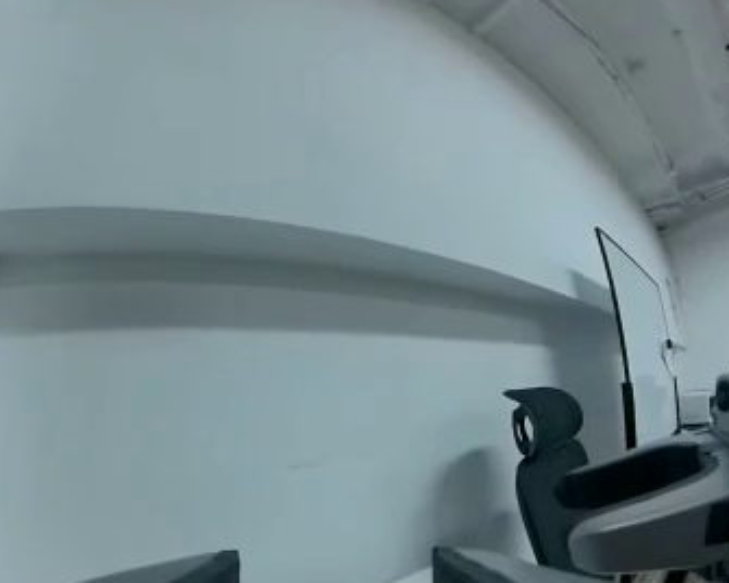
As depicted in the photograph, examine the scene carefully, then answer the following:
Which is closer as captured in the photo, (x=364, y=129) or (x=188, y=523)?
(x=188, y=523)

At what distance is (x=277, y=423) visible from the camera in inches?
23.23

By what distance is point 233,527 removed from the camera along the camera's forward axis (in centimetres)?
46.0

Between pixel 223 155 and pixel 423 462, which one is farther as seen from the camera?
pixel 423 462

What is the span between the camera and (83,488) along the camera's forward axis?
1.187 ft

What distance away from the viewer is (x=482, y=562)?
2.58 inches

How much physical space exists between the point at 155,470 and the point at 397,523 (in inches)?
21.49

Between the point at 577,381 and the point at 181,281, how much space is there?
159.0 centimetres

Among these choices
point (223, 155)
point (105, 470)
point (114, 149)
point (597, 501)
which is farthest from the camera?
point (223, 155)

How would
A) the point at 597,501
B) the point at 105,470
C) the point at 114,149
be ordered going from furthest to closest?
the point at 114,149, the point at 105,470, the point at 597,501

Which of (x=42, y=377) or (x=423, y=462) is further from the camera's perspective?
(x=423, y=462)

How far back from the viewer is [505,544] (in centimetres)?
79.6

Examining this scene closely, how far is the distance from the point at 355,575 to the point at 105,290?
0.78m

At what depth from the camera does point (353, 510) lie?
593 mm

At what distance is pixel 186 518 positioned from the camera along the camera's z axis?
1.398ft

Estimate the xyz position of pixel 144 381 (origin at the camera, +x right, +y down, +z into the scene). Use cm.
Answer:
(-38.7, 13.9, 49.1)

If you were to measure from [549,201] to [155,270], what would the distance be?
1.45m

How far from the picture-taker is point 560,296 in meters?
1.16

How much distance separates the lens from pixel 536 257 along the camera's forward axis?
1.08 metres

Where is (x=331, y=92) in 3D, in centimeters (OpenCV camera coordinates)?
(-7.2, -49.7, 80.3)

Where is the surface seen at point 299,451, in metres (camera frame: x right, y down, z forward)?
(-0.130, 0.315, 0.590)

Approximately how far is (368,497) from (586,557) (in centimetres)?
62.7

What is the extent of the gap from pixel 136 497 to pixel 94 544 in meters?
0.12
